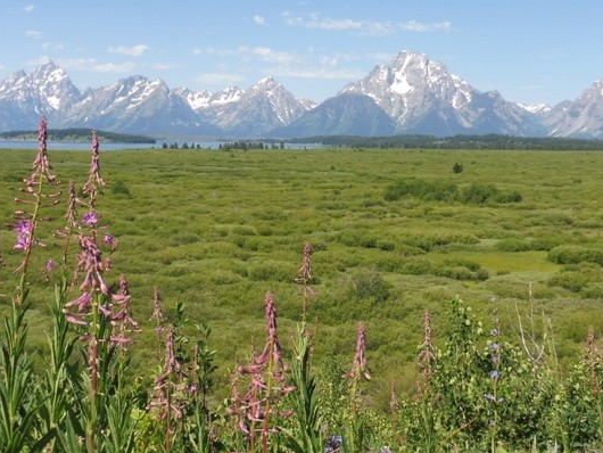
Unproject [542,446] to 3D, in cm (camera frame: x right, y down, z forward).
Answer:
(252, 231, 666)

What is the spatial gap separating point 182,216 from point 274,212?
20.0ft

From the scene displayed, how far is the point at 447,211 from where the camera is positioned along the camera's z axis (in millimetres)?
42018

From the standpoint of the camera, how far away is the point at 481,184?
173 feet

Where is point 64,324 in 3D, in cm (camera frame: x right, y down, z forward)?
(-74, 31, 190)

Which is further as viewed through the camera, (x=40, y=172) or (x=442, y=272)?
(x=442, y=272)

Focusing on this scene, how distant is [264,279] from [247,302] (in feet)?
12.4

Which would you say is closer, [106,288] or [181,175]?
[106,288]

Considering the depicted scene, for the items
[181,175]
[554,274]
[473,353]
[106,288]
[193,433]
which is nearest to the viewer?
[106,288]

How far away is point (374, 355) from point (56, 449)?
13.3 metres

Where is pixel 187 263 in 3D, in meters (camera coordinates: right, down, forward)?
(-4.76, 1.54, 25.33)

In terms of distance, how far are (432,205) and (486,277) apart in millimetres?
21851

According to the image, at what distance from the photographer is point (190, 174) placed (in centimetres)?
6947

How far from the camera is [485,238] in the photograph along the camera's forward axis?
108ft

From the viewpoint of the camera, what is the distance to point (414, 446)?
6460 millimetres

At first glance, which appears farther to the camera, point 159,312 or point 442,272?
point 442,272

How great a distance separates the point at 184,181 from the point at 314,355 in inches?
1947

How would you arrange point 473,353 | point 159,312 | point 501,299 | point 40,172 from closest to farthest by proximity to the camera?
1. point 40,172
2. point 159,312
3. point 473,353
4. point 501,299

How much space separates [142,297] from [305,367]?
58.8 ft

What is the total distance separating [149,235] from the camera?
102ft

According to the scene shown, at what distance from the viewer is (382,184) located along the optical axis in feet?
196

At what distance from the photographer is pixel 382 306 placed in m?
19.2

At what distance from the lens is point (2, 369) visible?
1884 mm
